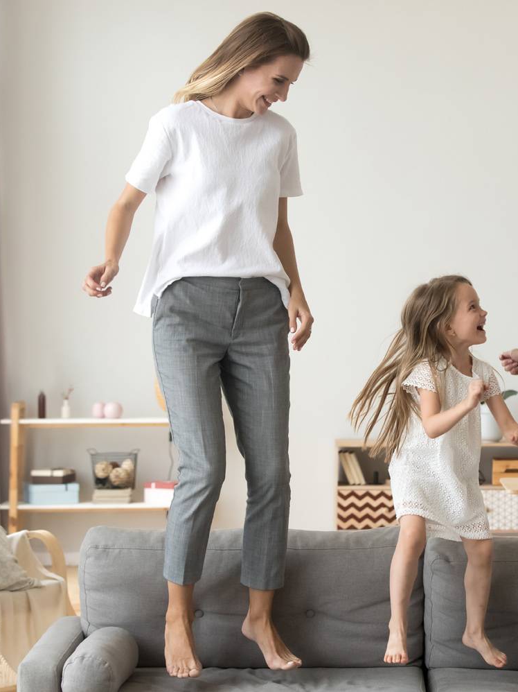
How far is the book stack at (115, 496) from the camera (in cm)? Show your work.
Edges: (92, 496), (133, 496)
Physical span ≈ 22.7 cm
Span in pixels = 133 - 92 = 41 px
Focal length ≈ 940 px
Distance from the camera = focal length · physical span / span in pixels = 940 · 22.7 / 41 = 520.4 cm
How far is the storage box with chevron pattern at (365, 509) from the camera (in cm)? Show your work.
Edges: (335, 507), (393, 507)
Physical span ≈ 32.8 cm
Span in pixels = 393 - 335 = 58 px
Distance from the camera = focal length · physical span / span in pixels = 940 · 32.8 / 58 = 531.6 cm
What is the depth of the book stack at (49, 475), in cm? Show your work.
Edges: (29, 476), (75, 475)
Physical span ≈ 26.1 cm
Span in pixels = √((75 - 29)² + (476 - 475)²) = 46 px
Distance from the camera = focal length · physical span / span in pixels = 940 · 26.1 / 46 = 533.3 cm
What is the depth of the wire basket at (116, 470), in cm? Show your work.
Edges: (91, 470), (136, 470)
Physical span ≈ 24.9 cm
Span in pixels = 136 - 91 = 45 px
Distance from the camera = focal length · physical span / span in pixels = 940 · 24.9 / 45 = 520.1 cm
